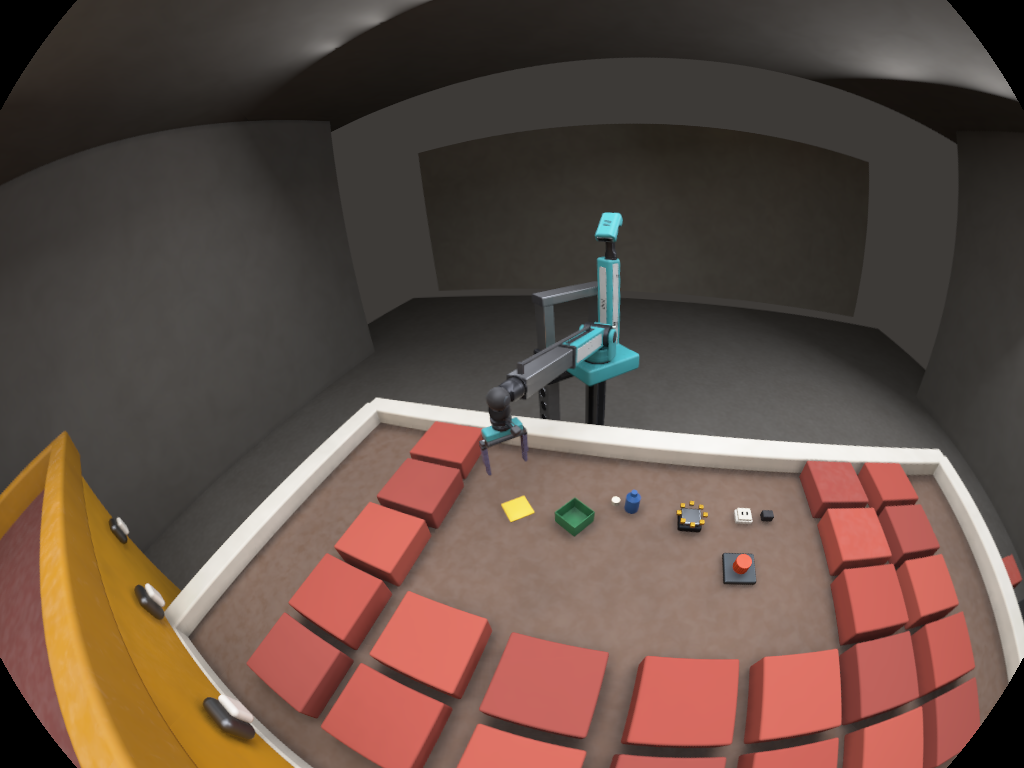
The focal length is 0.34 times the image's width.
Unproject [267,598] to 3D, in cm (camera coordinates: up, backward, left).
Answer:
(-78.3, -88.6, 89.2)

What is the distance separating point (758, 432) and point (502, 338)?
11.058ft

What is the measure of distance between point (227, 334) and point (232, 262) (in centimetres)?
72.7

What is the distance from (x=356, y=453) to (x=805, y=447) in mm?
2129

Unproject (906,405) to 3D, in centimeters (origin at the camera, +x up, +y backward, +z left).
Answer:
(-25.8, -223.9, -473.0)

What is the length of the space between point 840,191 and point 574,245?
18.198 ft

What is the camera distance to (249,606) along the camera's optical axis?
0.841m

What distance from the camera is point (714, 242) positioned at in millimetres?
5236

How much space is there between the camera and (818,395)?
9.050 feet

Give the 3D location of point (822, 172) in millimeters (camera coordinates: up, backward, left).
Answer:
(3806, -3666, -5587)

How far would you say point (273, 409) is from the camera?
10.750ft

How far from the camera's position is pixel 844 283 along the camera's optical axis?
4431 mm

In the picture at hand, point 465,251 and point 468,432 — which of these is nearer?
point 468,432

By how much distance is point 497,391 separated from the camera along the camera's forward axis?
40.89 inches

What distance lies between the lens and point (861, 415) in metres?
2.335

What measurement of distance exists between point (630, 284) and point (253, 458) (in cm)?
652.4

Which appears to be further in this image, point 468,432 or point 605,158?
point 605,158

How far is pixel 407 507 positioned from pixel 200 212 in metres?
3.397

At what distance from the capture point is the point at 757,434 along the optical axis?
8.090 feet

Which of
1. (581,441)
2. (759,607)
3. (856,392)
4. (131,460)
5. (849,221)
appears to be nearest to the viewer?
(759,607)

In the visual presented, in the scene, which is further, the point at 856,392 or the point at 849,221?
the point at 849,221

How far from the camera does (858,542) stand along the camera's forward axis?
68.2 cm

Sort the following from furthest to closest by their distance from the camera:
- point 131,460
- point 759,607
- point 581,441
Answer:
point 131,460 > point 581,441 > point 759,607
